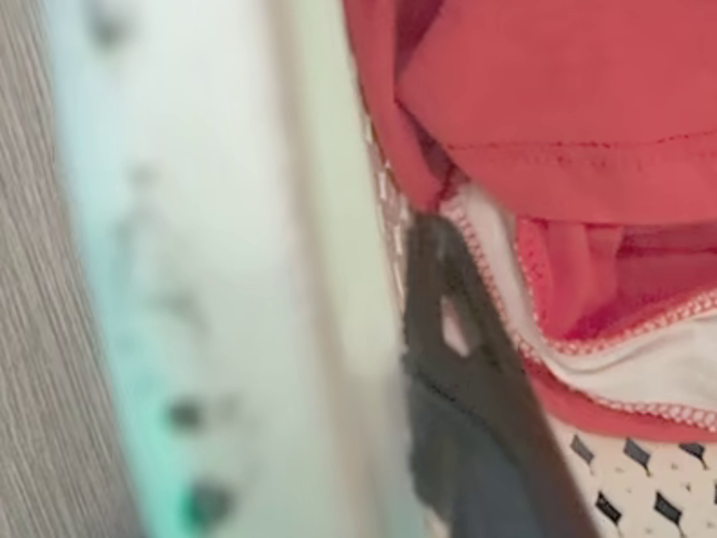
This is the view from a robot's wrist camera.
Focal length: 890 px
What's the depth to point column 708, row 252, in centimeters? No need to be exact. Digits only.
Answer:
16
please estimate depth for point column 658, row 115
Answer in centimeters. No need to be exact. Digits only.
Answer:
13
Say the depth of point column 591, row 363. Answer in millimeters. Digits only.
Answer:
164
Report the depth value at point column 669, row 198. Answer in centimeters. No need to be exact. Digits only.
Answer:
14
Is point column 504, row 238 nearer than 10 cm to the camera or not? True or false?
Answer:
False
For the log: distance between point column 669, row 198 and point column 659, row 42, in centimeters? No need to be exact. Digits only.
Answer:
3
